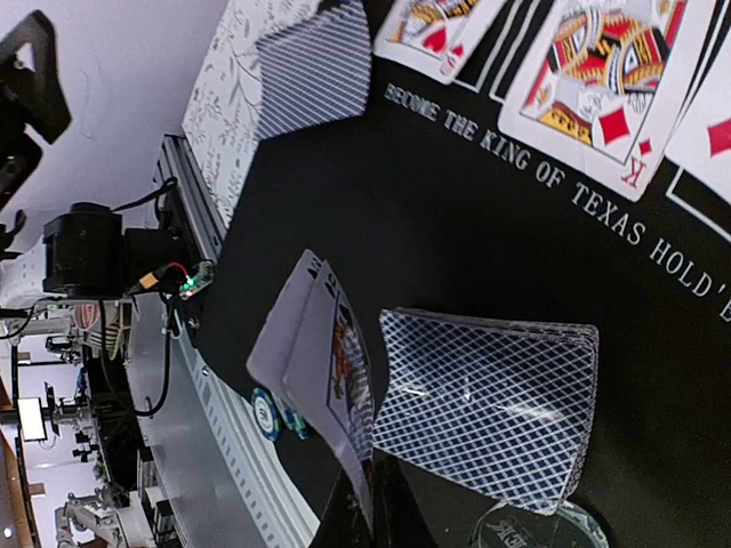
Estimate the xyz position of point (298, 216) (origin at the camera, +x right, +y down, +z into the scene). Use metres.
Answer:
(-0.040, -0.032, 0.223)

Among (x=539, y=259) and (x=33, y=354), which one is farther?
(x=33, y=354)

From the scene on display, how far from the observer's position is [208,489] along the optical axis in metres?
0.373

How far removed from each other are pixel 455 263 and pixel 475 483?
0.277 ft

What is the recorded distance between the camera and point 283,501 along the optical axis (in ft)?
0.821

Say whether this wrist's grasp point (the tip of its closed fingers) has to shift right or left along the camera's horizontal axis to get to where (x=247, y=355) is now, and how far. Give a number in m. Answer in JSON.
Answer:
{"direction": "left", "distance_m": 0.088}

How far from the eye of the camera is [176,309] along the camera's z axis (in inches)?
16.78

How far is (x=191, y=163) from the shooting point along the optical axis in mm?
393

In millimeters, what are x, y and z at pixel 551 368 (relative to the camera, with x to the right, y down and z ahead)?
(59, 31, 113)

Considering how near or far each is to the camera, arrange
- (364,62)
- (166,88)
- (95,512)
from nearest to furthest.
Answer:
(364,62) → (166,88) → (95,512)

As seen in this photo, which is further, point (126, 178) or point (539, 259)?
point (126, 178)

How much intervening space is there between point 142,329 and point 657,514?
665 mm

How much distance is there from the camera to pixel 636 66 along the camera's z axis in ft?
0.300

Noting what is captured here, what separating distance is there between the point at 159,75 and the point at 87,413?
312.3 cm

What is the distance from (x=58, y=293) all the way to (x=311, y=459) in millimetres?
276

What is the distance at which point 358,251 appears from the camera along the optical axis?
19.1 cm

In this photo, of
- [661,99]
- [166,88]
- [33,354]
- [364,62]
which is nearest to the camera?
[661,99]

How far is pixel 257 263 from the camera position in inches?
9.88

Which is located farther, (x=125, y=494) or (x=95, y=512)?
(x=125, y=494)

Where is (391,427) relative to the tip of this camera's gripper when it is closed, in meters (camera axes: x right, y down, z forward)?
(0.008, 0.013, 0.060)

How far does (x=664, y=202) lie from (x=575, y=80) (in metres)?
0.049

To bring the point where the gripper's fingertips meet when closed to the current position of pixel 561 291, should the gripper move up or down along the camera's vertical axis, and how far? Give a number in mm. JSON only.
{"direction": "up", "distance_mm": 45}

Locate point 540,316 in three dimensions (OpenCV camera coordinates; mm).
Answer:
(60, 16, 127)

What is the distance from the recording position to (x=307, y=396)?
0.075 meters

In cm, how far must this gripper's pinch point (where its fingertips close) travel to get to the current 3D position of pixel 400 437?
5.8

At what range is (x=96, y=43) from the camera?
33.9cm

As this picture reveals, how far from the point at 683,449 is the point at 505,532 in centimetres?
7.6
